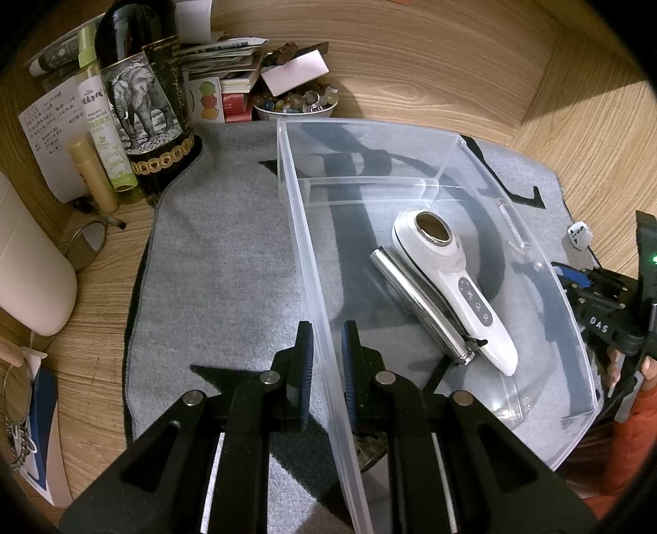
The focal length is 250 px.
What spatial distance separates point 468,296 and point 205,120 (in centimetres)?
30.3

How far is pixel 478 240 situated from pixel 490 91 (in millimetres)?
341

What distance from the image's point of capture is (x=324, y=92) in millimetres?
271

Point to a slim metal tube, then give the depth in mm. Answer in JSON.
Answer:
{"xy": [423, 306], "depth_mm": 157}

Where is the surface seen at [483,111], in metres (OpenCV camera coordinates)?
(0.296, -0.293, 0.349)

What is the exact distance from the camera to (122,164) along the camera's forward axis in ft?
0.583

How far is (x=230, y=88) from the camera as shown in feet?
0.659

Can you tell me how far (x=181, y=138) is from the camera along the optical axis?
0.173m

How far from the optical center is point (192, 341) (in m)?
0.146

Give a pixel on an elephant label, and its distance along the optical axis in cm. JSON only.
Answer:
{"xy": [139, 103], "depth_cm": 11.8}

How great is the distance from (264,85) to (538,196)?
448mm

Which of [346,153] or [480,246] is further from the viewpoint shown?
[480,246]

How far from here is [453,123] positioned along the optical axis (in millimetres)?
376

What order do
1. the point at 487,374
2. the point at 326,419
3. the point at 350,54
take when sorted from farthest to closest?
1. the point at 350,54
2. the point at 487,374
3. the point at 326,419

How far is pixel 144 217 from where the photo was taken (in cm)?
21.0

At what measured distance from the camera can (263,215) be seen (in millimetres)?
207

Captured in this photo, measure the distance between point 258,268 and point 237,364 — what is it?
7.2 centimetres

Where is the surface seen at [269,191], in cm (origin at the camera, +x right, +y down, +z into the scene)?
(-5.4, -6.8, 22.2)

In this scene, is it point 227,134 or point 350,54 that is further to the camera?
point 350,54
